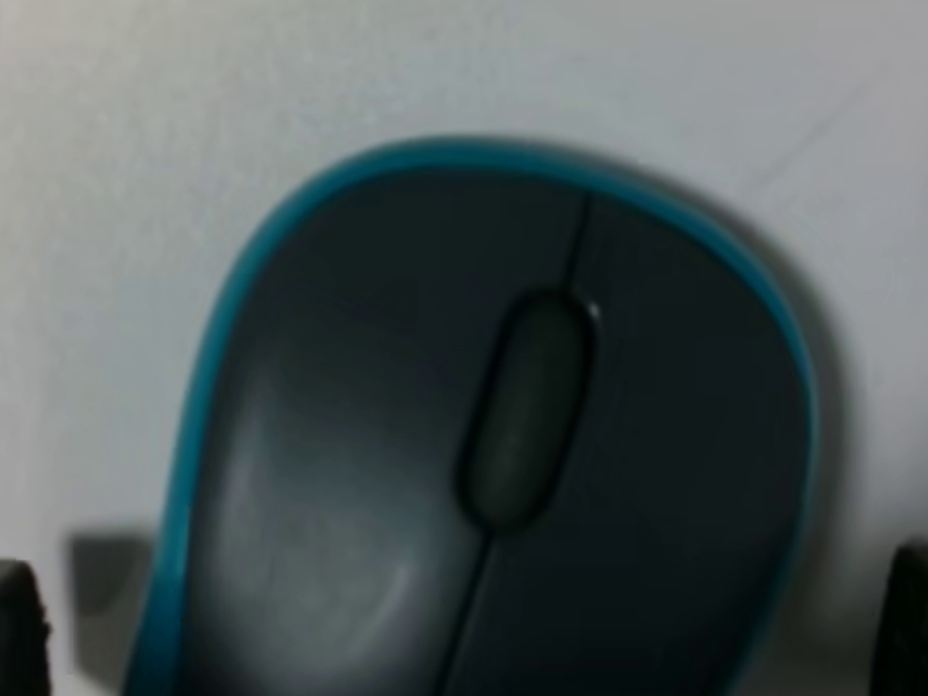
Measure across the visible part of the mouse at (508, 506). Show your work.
Real size: about 5.3 cm
Endpoints: (179, 434), (787, 567)
Size in pixels = sqrt((787 - 179)^2 + (567 - 434)^2) = 622 px
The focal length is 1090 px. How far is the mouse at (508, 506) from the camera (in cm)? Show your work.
Distance = focal length * real size / size in pixels = 1090 * 5.3 / 622 = 9.3 cm
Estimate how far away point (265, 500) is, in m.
0.09
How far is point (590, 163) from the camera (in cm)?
10.9
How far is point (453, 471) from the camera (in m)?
0.09
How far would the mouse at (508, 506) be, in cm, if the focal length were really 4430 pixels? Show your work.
Distance = focal length * real size / size in pixels = 4430 * 5.3 / 622 = 37.7 cm
